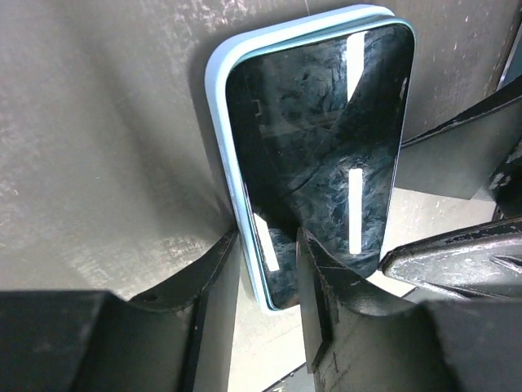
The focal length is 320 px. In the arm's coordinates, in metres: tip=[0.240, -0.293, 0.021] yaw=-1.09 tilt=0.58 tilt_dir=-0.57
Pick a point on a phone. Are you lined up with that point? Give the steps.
Phone: at (307, 93)
Spot straight below the gripper: (267, 237)
Error right in the picture ≈ 0.012 m
Error up in the picture ≈ 0.067 m
Picture right, in the arm's axes = (cos(yaw), sin(yaw)) = (cos(-1.09), sin(-1.09)) = (0.462, -0.887)
Picture up, in the arm's axes = (-sin(yaw), cos(yaw)) = (0.887, 0.462)
Move = error right · picture right + error up · picture up = 0.012 · (0.462, -0.887) + 0.067 · (0.887, 0.462) = (0.065, 0.020) m
Goal = tip + move = (0.240, -0.293) + (0.065, 0.020) = (0.305, -0.273) m
Length of the move = √(0.065² + 0.020²) = 0.068 m
Lined up (within 0.02 m)? 0.068 ≥ 0.02, so no
